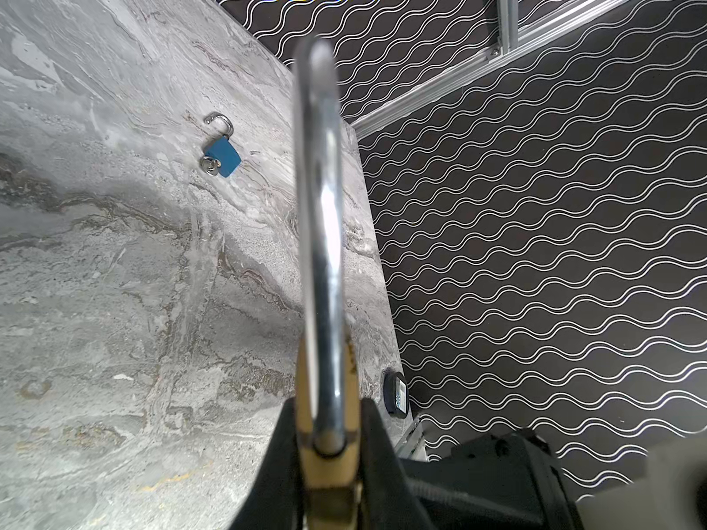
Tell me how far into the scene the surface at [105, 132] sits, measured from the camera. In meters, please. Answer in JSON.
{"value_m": 0.247}

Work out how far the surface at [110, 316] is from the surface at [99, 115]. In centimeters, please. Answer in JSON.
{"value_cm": 16.7}

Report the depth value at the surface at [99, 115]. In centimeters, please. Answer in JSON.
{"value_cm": 24.4}

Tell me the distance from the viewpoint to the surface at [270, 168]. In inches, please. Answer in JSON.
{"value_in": 17.5}

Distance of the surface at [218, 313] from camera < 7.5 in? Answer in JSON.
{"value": false}

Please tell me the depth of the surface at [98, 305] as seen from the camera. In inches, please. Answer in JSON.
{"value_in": 8.7}

